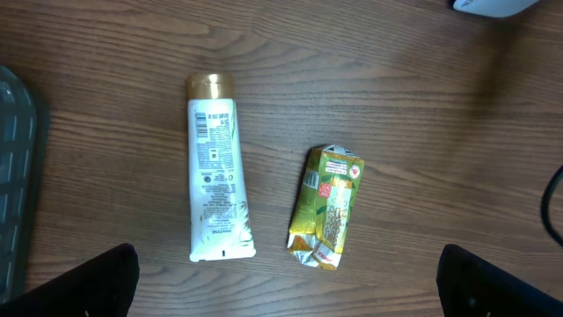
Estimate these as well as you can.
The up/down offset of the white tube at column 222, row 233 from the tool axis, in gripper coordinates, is 14.6 cm down.
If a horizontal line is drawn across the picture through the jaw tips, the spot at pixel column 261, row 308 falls below it.
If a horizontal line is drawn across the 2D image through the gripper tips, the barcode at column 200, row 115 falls above it.
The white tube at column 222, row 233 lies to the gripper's left.
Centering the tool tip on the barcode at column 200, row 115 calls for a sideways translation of 8.3 cm to the left.
